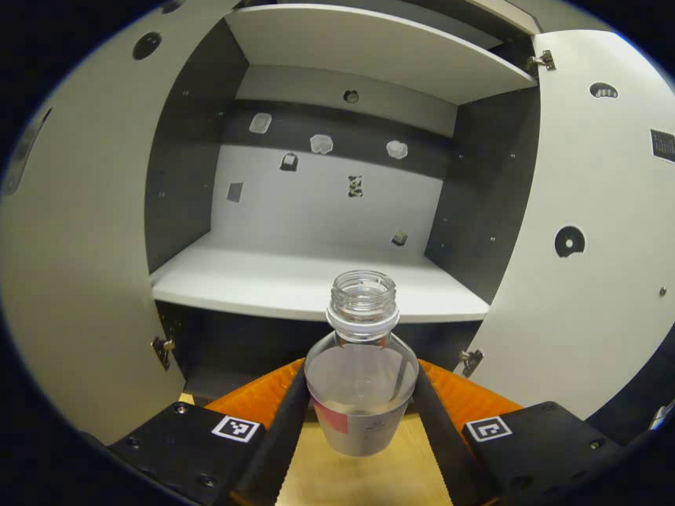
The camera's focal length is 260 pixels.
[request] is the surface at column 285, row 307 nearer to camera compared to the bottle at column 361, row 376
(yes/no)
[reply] No.
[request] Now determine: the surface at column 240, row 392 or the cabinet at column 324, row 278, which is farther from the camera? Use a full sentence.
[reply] Of the two, the surface at column 240, row 392 and the cabinet at column 324, row 278, the farther is the cabinet at column 324, row 278.
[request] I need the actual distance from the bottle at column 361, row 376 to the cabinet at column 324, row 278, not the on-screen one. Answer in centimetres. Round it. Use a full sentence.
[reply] The distance separating the bottle at column 361, row 376 and the cabinet at column 324, row 278 is roughly 26 centimetres.
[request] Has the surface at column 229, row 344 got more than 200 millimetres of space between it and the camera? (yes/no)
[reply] Yes.
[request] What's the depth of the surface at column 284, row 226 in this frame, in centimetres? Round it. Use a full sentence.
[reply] From the viewpoint of this photo, the surface at column 284, row 226 is 52 centimetres away.
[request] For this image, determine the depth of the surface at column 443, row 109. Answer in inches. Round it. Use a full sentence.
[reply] From the lens, the surface at column 443, row 109 is about 18 inches away.
